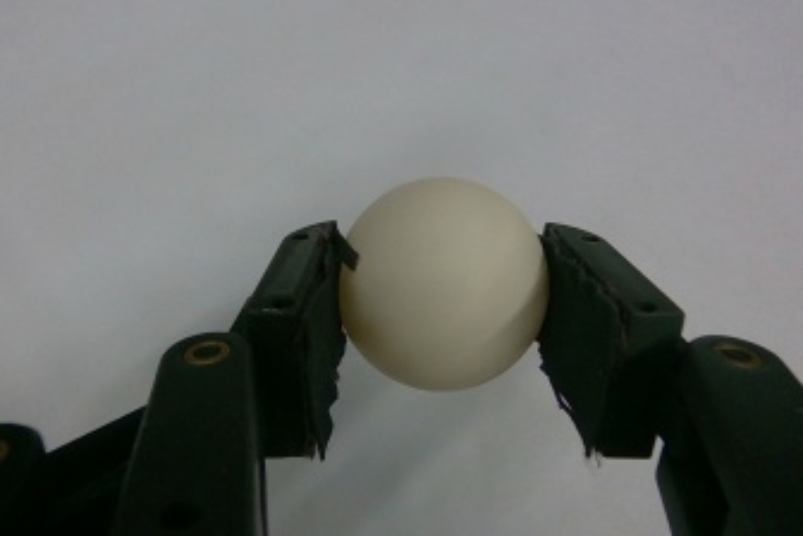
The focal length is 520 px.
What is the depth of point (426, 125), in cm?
20.6
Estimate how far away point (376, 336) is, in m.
0.083
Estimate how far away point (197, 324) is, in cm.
17.2
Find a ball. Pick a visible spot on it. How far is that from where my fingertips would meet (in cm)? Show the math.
Where the fingertips would meet: pixel (436, 283), depth ≈ 11.4 cm
Ball: pixel (443, 290), depth ≈ 7.7 cm
Ahead = object depth − fingertip depth = 7.7 − 11.4 = -3.7 cm
Right of the fingertips ≈ -0.2 cm
Down from the fingertips ≈ -0.1 cm
Total distance = √(ahead² + right² + down²) = √((-3.7)² + (-0.2)² + (-0.1)²) = 3.7 cm
